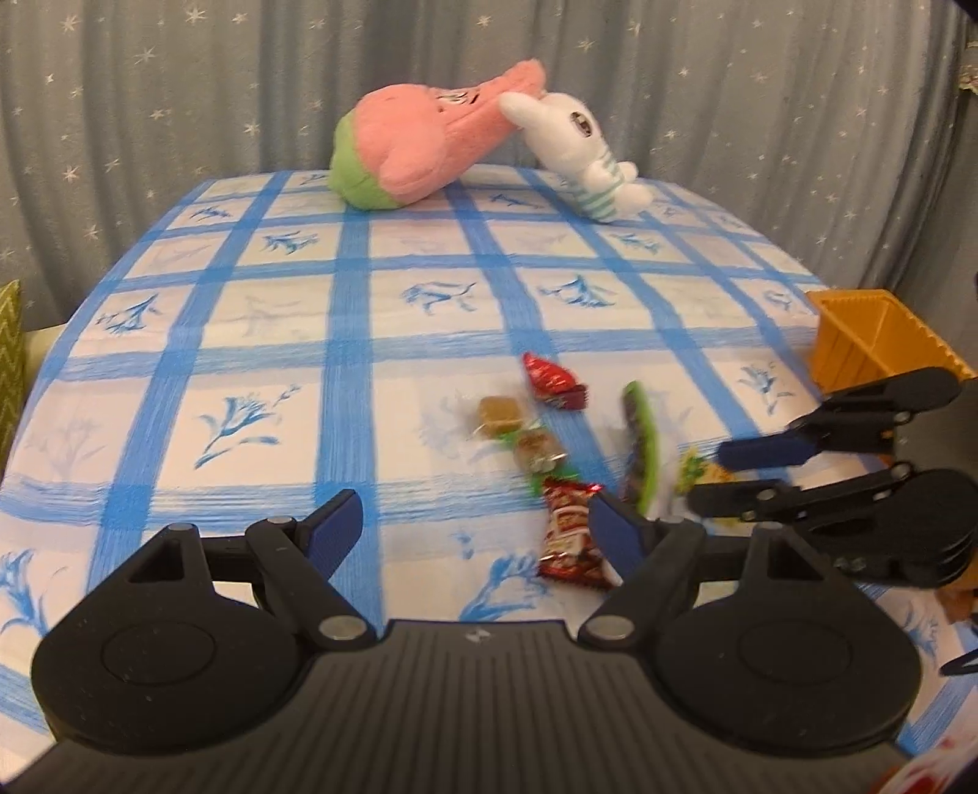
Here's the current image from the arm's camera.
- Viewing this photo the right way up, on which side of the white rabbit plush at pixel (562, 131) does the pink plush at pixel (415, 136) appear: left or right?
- left
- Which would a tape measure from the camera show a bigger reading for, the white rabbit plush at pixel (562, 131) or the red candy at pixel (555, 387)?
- the white rabbit plush
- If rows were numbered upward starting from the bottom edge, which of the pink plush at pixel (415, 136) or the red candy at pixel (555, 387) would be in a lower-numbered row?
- the red candy
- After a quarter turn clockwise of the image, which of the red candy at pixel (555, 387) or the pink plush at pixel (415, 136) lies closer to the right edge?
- the pink plush
